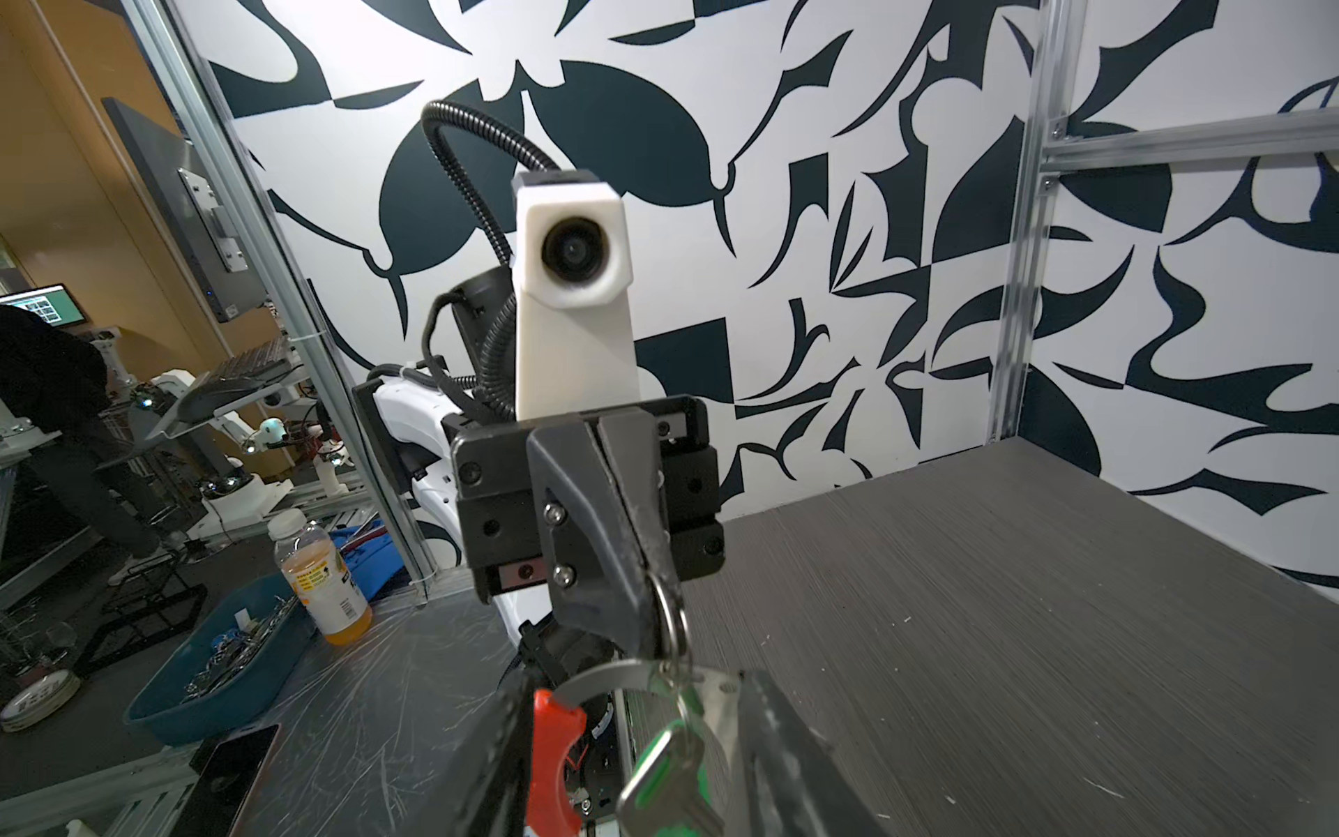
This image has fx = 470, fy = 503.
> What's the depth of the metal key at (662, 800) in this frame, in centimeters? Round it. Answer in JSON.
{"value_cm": 7}
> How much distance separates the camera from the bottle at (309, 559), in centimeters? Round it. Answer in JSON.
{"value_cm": 63}
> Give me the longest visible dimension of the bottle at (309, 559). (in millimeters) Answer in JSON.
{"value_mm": 203}
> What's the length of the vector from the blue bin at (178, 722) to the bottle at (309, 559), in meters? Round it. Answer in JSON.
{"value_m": 0.20}
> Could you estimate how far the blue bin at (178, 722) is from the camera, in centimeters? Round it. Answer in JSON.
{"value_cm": 55}
